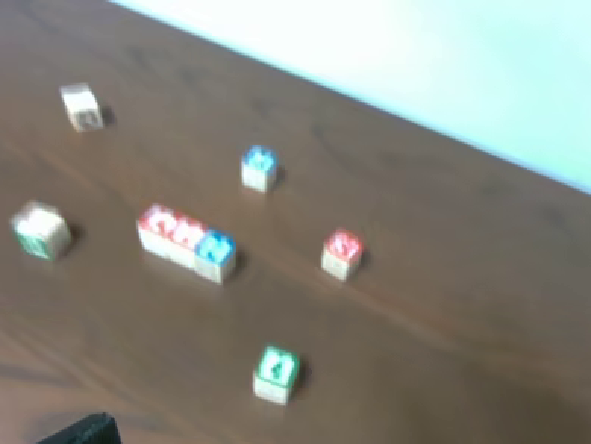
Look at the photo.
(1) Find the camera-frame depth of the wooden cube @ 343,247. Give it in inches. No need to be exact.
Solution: I'd estimate 20 in.
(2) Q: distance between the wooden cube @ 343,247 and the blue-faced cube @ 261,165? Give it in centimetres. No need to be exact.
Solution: Around 14 cm, point to point.
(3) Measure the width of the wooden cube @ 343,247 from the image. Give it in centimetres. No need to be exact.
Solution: About 4 cm.
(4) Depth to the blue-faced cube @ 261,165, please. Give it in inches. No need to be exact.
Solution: It's roughly 22 in from the lens.
